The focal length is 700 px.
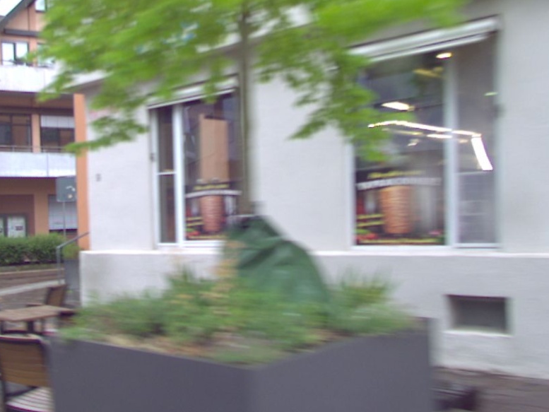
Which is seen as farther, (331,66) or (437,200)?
(437,200)

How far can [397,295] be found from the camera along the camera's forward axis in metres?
3.57

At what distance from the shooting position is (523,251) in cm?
632

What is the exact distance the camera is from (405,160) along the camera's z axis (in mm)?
7177

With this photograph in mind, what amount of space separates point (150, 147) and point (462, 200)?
13.7ft

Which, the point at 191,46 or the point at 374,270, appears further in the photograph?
the point at 374,270

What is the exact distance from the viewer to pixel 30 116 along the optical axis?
30488 millimetres

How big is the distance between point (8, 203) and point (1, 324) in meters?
24.9

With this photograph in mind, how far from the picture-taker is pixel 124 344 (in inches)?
367

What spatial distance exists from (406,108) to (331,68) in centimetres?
61

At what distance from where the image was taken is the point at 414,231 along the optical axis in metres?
7.07

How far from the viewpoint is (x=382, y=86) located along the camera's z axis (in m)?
4.84

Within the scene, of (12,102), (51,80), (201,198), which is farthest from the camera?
(12,102)

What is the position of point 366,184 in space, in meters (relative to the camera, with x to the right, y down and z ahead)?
(0.91, -0.21, 7.46)

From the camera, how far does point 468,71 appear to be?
6.76 m

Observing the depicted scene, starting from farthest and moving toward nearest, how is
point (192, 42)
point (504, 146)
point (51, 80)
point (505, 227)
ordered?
1. point (504, 146)
2. point (505, 227)
3. point (51, 80)
4. point (192, 42)

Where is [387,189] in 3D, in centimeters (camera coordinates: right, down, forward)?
(108, -16, 723)

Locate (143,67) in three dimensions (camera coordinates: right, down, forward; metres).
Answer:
(-0.53, -0.54, 2.83)

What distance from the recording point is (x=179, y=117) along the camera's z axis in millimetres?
9006

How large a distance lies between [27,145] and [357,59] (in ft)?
97.1

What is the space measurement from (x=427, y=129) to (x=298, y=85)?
695 cm

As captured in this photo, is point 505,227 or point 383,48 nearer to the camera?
point 383,48

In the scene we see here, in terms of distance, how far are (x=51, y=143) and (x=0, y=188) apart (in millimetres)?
6039
